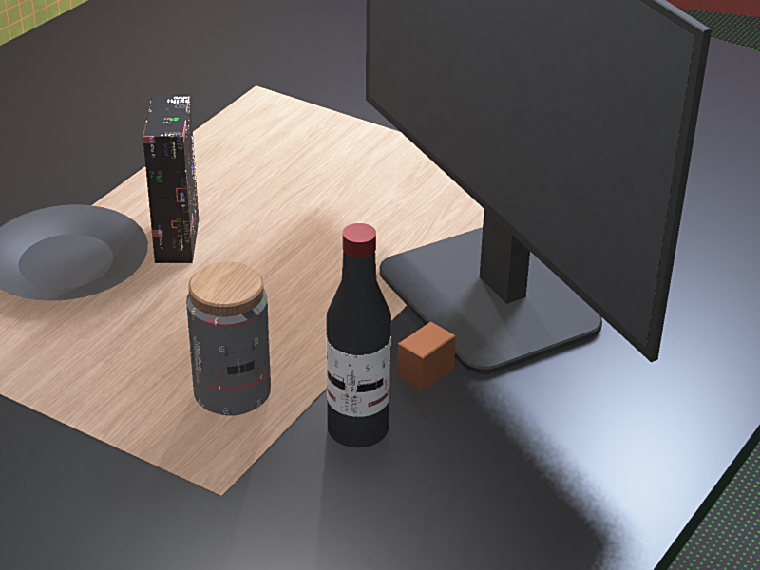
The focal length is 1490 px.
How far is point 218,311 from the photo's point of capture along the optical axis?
1388mm

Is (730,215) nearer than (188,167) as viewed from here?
No

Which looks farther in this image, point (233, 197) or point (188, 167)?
point (233, 197)

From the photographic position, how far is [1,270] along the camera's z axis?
1636 millimetres

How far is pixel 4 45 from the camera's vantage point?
2081 mm

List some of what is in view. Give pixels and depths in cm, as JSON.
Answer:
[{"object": "bottle", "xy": [358, 346], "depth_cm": 136.1}, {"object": "plate", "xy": [68, 252], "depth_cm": 167.9}]

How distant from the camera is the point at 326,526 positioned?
1352 mm

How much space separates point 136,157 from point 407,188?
34.1 centimetres

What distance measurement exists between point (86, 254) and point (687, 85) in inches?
29.75

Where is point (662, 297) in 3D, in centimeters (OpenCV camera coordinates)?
(25.1, 1.1, 132.5)

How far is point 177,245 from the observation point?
1.656 meters

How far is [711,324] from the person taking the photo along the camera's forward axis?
5.244ft

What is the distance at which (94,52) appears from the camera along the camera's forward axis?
2067 mm

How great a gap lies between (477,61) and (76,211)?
523 mm

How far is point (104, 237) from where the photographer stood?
1.699 meters

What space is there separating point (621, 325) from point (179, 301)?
1.626ft

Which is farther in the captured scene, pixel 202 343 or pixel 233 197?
pixel 233 197

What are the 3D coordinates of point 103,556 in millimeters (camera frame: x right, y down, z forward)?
(-245, 240, 1320)
